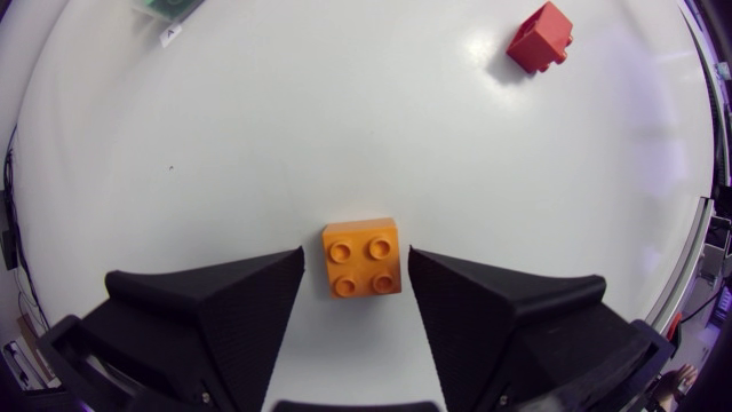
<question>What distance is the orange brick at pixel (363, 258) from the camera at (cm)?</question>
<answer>Estimated at 10.0 cm.</answer>
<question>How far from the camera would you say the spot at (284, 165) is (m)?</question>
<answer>It's roughly 0.124 m from the lens.</answer>
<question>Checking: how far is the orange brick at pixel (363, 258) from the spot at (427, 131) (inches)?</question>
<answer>That's roughly 2.6 in.</answer>
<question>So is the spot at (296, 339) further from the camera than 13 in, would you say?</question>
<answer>no</answer>
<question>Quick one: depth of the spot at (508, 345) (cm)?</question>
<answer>It's 3.9 cm away.</answer>
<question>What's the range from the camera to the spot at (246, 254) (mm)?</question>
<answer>Somewhere near 129 mm.</answer>
